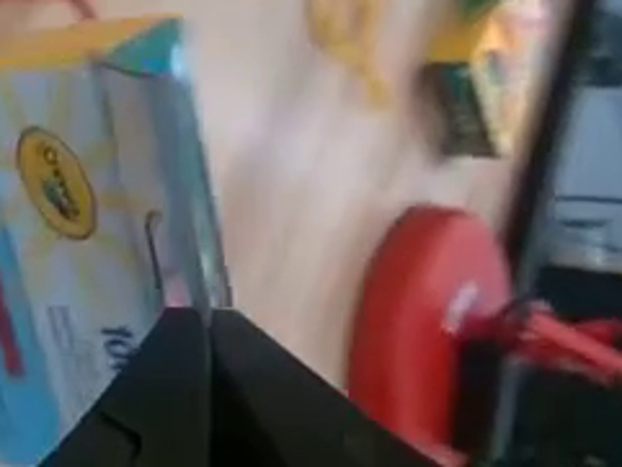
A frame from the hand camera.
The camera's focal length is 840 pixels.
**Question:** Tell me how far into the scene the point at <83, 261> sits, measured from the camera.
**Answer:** Roughly 13.0 cm from the viewpoint.

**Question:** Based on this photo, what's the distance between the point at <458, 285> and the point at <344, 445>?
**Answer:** Around 38.8 cm.

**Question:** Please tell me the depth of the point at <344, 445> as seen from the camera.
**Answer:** 7.2 cm.

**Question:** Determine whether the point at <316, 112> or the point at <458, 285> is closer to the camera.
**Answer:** Closer: the point at <316, 112>

